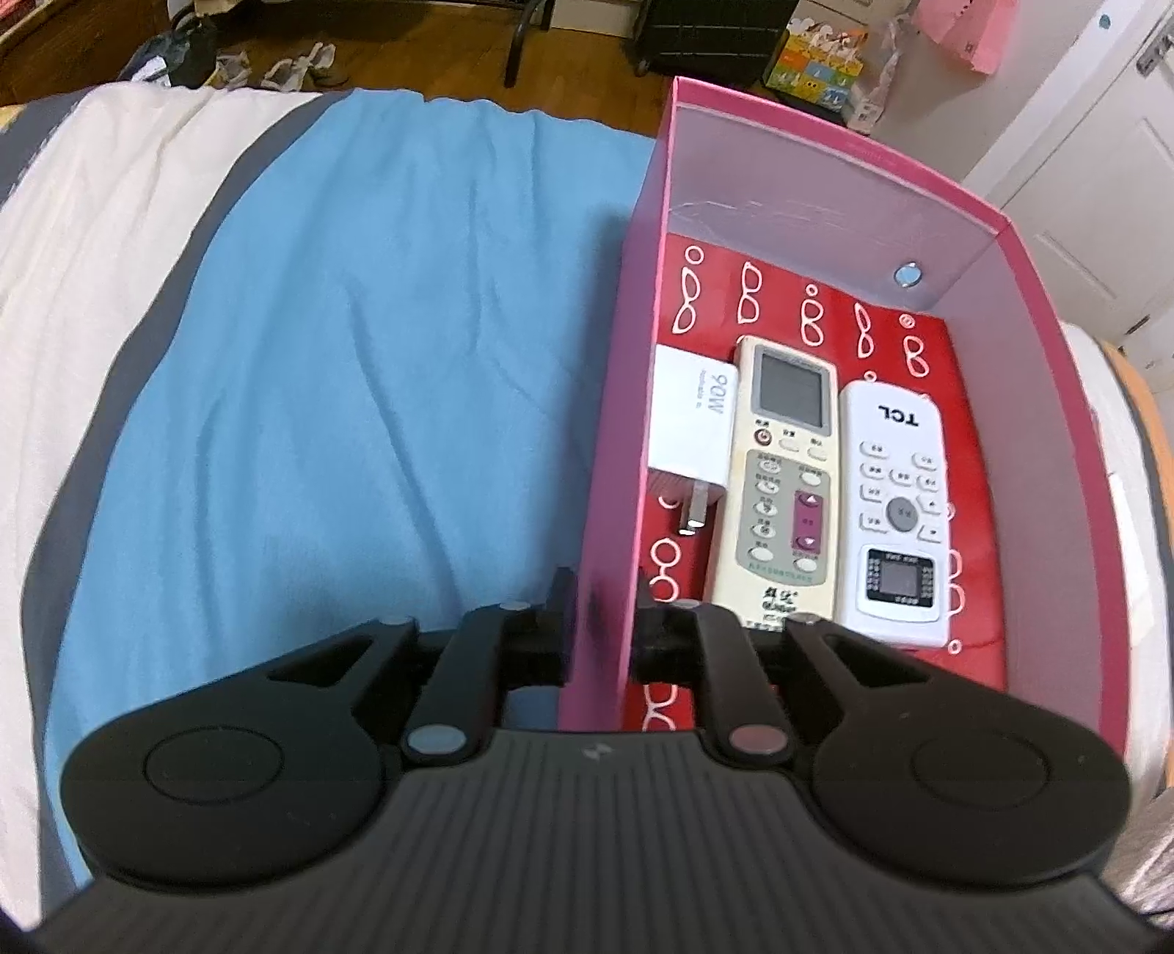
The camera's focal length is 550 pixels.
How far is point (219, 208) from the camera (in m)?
0.253
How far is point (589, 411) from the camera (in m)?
0.244
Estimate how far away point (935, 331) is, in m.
0.279
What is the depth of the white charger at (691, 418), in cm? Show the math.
True size: about 7.2 cm
Edge pixels: (683, 534), (697, 354)
Size in the image = sqrt((697 - 683)^2 + (534 - 354)^2) = 181 px
Depth = focal length * true size / size in the image = 550 * 7.2 / 181 = 21.9 cm
